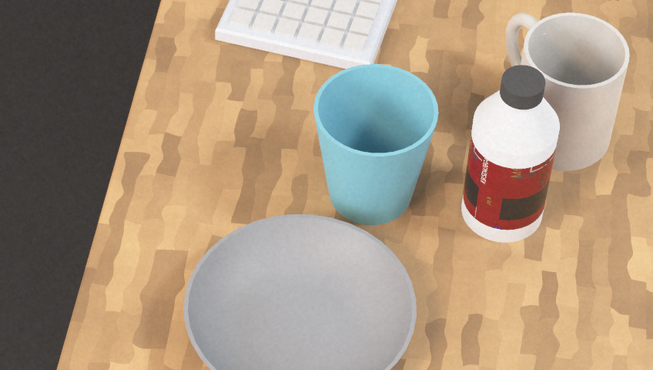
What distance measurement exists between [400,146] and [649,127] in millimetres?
206

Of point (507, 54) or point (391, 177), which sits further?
point (507, 54)

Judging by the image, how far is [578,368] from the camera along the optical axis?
3.768ft

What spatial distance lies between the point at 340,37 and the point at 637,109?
0.243 m

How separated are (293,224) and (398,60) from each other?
0.688 ft

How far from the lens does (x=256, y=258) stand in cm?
118.7

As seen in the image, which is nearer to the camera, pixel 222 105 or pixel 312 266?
pixel 312 266

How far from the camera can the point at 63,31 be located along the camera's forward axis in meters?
2.367

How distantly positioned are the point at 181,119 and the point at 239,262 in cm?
16.0

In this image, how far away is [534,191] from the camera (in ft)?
3.869

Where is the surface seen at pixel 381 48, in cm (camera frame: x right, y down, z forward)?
(4.5, -11.1, 134.3)

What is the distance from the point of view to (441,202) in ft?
4.072

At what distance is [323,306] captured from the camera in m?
1.172

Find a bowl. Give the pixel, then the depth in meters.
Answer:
(299,298), 1.176 meters

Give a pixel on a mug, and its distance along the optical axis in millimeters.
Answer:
(574, 62), 1278 millimeters

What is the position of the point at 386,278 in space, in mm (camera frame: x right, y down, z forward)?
(42, 66, 1171)

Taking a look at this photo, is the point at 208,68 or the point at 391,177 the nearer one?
the point at 391,177

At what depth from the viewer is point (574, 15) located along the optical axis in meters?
1.241

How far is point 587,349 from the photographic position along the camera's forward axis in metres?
1.159
